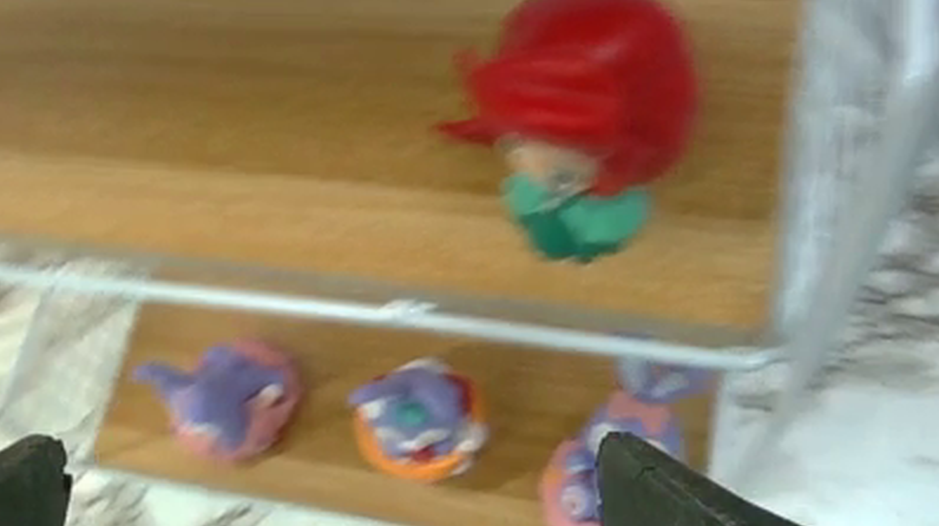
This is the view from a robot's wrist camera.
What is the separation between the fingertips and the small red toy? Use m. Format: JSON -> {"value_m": 0.069}
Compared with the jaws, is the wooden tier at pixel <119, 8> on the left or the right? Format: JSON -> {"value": "left"}
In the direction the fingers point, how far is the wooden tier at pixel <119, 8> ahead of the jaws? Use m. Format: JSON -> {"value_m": 0.139}
